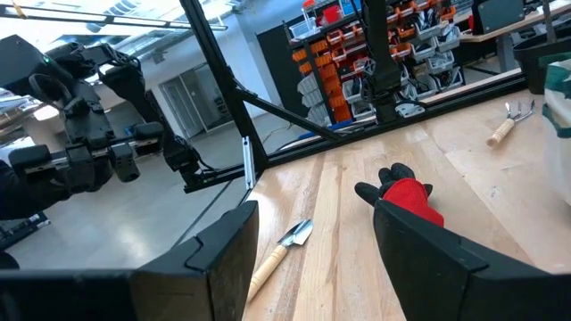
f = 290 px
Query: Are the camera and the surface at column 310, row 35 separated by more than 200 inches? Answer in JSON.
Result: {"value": false}
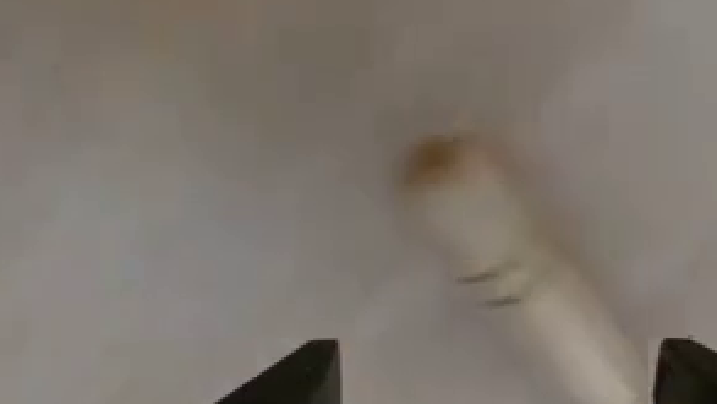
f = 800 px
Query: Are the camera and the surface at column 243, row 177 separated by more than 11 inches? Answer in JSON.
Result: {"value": false}
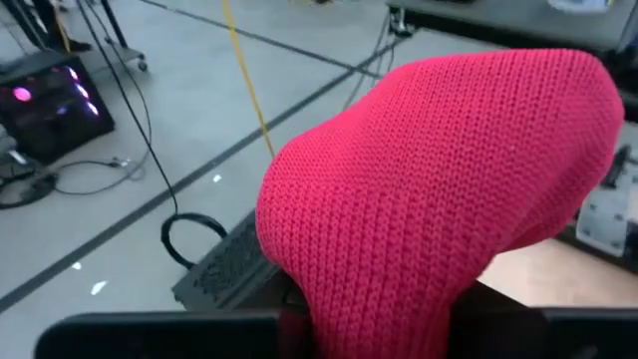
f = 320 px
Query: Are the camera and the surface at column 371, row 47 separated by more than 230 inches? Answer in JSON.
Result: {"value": false}
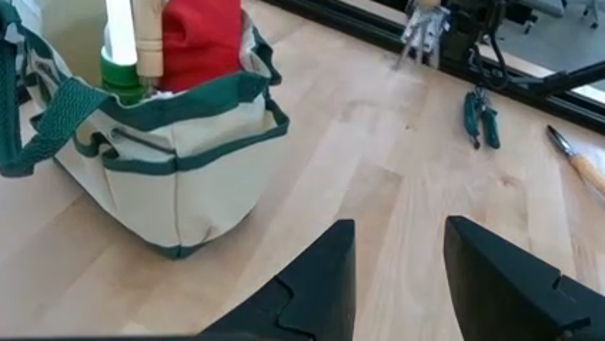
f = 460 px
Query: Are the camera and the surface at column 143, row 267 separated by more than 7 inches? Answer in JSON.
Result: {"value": true}
